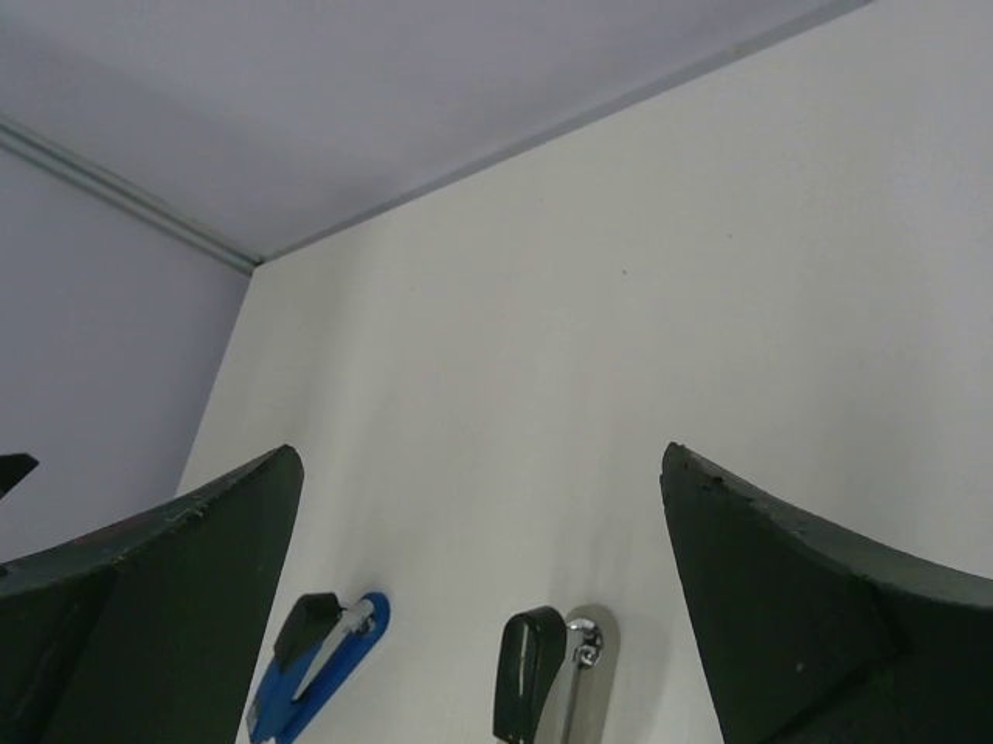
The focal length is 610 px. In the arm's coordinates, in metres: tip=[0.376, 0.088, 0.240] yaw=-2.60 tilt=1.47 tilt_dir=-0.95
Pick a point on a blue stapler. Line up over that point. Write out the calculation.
Blue stapler: at (326, 639)
Where the gripper would land: (778, 606)
Error right in the picture ≈ -0.326 m
Error up in the picture ≈ 0.017 m, ignoring height (the point only appears below the landing spot because of the viewpoint)
Picture right, in the arm's axes = (cos(yaw), sin(yaw)) = (cos(-2.60), sin(-2.60)) = (-0.857, -0.516)
Picture up, in the arm's axes = (-sin(yaw), cos(yaw)) = (0.516, -0.857)
Move = error right · picture right + error up · picture up = -0.326 · (-0.857, -0.516) + 0.017 · (0.516, -0.857) = (0.288, 0.154) m
New position = tip + move = (0.376, 0.088) + (0.288, 0.154) = (0.664, 0.242) m
Distance to move = √(0.288² + 0.154²) = 0.327 m
Lined up already (within 0.02 m)? 0.327 ≥ 0.02, so no
